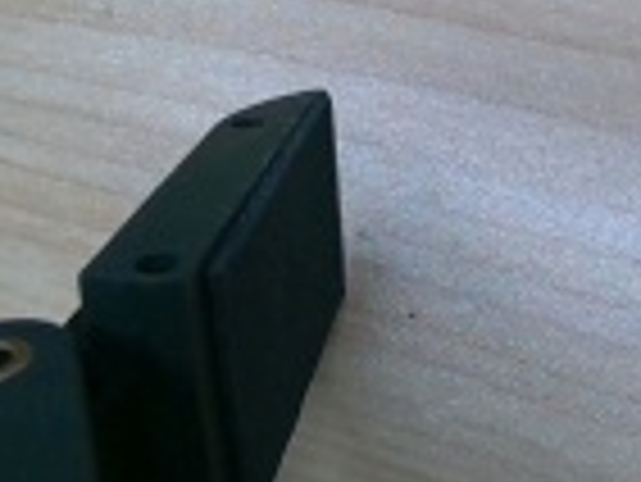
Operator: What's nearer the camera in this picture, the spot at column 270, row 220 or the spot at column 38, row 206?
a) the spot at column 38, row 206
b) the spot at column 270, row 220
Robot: b)
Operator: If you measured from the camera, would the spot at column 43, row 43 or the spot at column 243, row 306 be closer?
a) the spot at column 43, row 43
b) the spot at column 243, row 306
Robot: b)
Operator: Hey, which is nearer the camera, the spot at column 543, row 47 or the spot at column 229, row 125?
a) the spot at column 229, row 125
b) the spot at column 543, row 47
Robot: a)
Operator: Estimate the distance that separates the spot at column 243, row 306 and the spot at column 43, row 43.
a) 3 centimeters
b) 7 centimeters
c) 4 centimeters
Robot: b)
